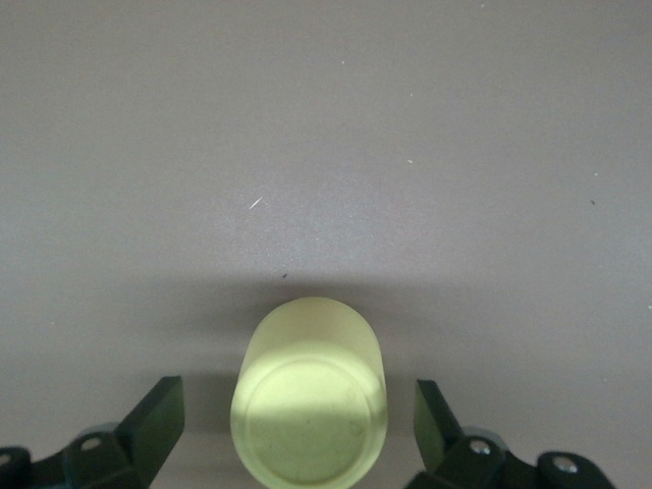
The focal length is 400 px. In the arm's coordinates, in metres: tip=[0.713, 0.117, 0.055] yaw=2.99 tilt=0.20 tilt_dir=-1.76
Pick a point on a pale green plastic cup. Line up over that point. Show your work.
Pale green plastic cup: pixel (309, 406)
Going straight down, the gripper lands at: (302, 389)
Error right in the picture ~ 0.004 m
Error up in the picture ~ 0.001 m
Picture right, in the arm's axes = (cos(yaw), sin(yaw)) = (cos(2.99), sin(2.99)) = (-0.989, 0.151)
Picture up, in the arm's axes = (-sin(yaw), cos(yaw)) = (-0.151, -0.989)
Move = error right * picture right + error up * picture up = 0.004 * (-0.989, 0.151) + 0.001 * (-0.151, -0.989) = (-0.004, 0.000) m
New position = tip + move = (0.713, 0.117) + (-0.004, 0.000) = (0.709, 0.117) m
Distance to move = sqrt((-0.004)**2 + 0.000**2) = 0.004 m
Lined up to begin with (within 0.02 m)? 0.004 < 0.02, so yes
